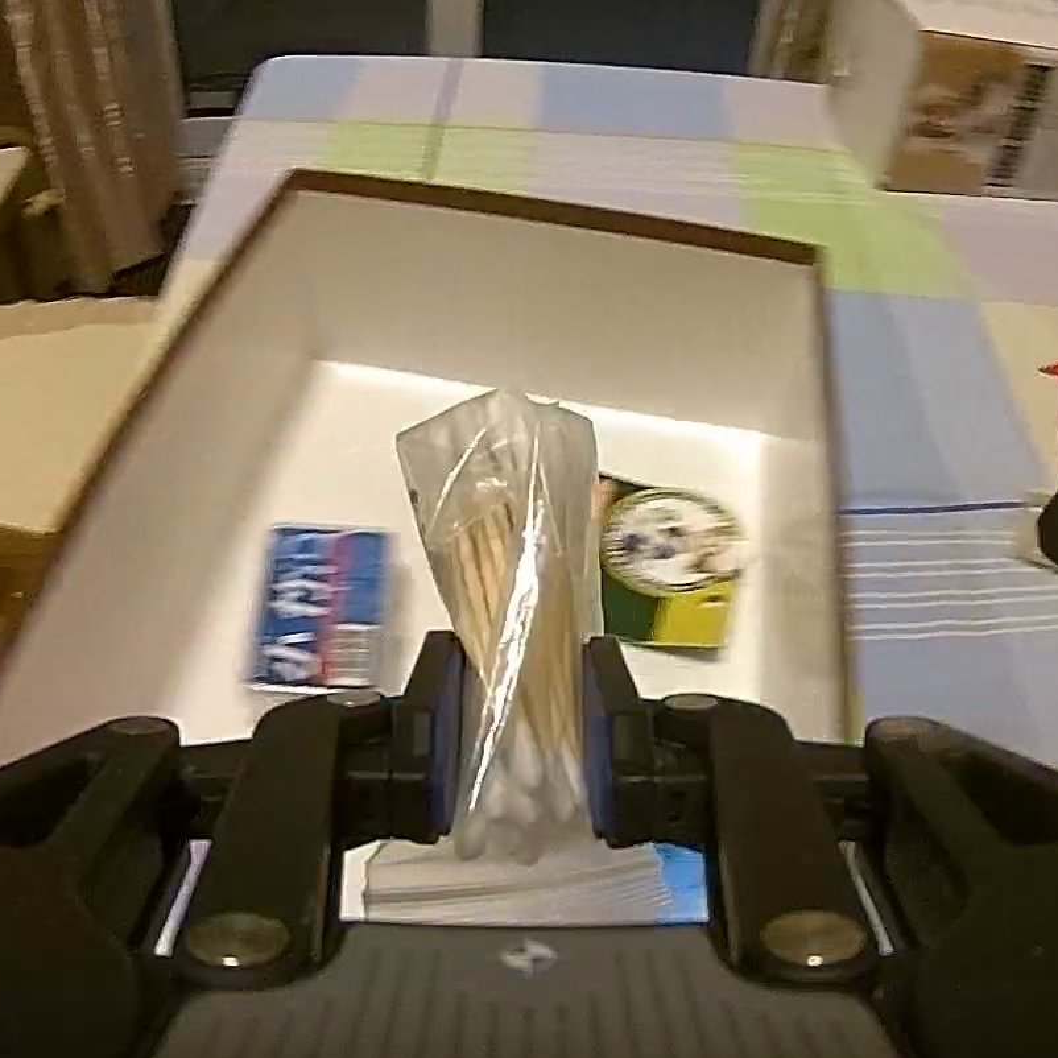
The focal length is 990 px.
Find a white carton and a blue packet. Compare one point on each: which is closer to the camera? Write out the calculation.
White carton: pixel (979, 99), depth ≈ 62.8 cm
Blue packet: pixel (322, 603), depth ≈ 37.7 cm
Comparison: 37.7 < 62.8
Closer: blue packet
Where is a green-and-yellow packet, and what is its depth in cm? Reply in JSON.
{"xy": [669, 554], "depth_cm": 44.1}
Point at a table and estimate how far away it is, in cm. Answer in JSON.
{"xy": [959, 356], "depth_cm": 55.7}
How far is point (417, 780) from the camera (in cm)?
9.9
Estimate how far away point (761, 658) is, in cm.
40.0
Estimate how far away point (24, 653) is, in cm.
26.8
